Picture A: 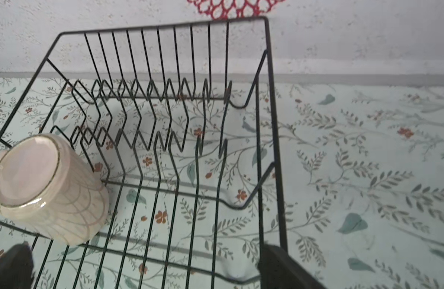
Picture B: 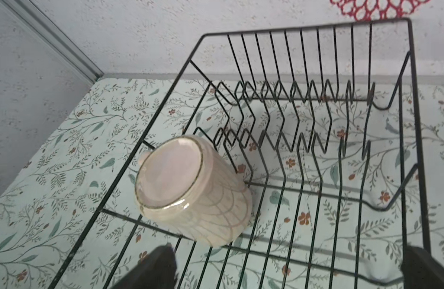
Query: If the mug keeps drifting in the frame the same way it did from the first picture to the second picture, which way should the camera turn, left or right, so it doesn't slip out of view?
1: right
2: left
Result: 1
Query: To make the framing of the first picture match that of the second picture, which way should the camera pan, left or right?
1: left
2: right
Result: 1
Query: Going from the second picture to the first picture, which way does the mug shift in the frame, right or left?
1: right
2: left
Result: 2
